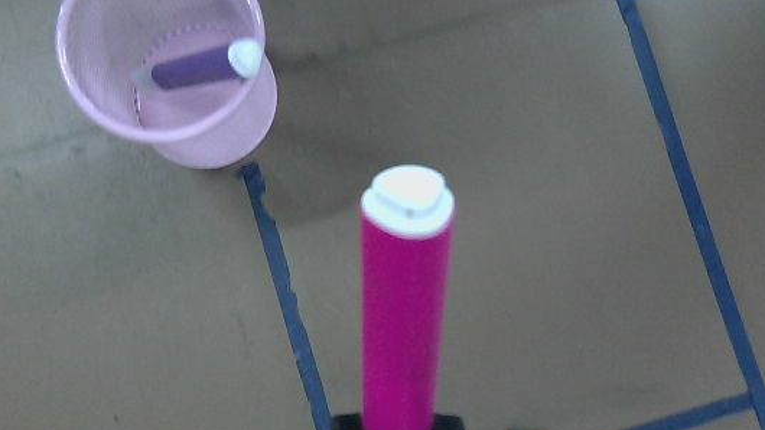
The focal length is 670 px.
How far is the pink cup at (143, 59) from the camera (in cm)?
28.1
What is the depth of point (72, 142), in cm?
38.2
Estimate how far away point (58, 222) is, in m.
0.376
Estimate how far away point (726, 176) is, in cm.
38.6
